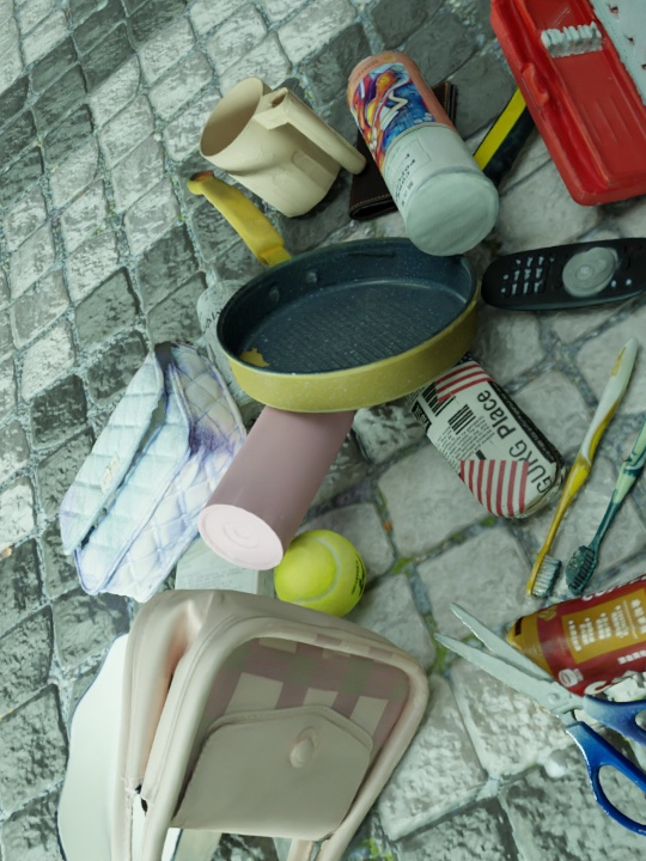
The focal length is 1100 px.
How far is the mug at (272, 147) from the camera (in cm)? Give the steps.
Edge pixels: (234, 85), (356, 173)
Real span across the line of sight ≈ 13.4 cm
Span in the image = √((356 - 234)² + (173 - 85)²) = 150 px
Depth = focal length × real span / span in the image = 1100 × 13.4 / 150 = 98.3 cm
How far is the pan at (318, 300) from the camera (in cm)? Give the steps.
Edge pixels: (188, 187), (478, 286)
Real span across the line of sight ≈ 24.5 cm
Span in the image = √((478 - 188)² + (286 - 187)²) = 306 px
Depth = focal length × real span / span in the image = 1100 × 24.5 / 306 = 88.1 cm
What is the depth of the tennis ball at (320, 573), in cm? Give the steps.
Edge pixels: (273, 573), (366, 573)
Real span across the line of sight ≈ 6.6 cm
Span in the image = 366 - 273 = 93 px
Depth = focal length × real span / span in the image = 1100 × 6.6 / 93 = 78.1 cm
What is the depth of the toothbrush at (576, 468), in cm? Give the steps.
Edge pixels: (631, 339), (533, 597)
Real span across the line of sight ≈ 18.3 cm
Span in the image = √((631 - 533)² + (597 - 339)²) = 276 px
Depth = focal length × real span / span in the image = 1100 × 18.3 / 276 = 72.9 cm
